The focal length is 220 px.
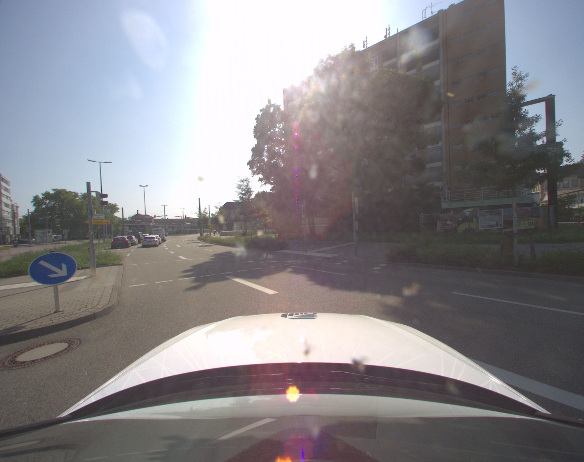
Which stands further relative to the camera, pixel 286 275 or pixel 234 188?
pixel 234 188

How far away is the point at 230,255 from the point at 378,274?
34.3 feet

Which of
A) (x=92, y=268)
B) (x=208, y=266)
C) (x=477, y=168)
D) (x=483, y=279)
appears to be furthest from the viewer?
(x=208, y=266)

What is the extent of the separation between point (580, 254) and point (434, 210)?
18373mm

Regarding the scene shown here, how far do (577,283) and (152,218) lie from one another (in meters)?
63.8

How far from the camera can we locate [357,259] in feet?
35.4

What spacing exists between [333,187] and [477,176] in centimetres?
1299

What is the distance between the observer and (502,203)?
14.7 metres

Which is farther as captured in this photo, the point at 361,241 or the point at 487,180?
the point at 361,241

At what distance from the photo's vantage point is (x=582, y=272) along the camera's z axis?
5892mm

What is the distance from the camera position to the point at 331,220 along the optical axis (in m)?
37.8

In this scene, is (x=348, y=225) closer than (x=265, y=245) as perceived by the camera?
No

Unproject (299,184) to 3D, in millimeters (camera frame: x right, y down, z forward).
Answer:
(300, -4068, 20096)

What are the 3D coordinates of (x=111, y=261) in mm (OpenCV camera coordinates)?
(-3886, 657, 4599)

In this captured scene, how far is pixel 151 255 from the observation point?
1630 cm

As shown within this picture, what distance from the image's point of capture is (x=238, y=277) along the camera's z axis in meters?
7.43

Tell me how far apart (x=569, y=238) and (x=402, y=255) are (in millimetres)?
10069

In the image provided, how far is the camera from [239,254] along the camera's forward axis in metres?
15.8

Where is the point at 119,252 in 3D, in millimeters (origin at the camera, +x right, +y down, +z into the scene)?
(-3781, 492, 4666)

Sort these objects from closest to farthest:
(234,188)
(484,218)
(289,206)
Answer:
1. (484,218)
2. (234,188)
3. (289,206)

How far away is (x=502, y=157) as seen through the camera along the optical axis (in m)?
6.75

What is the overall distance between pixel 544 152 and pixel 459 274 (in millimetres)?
4015

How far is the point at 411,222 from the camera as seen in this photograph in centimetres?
2535
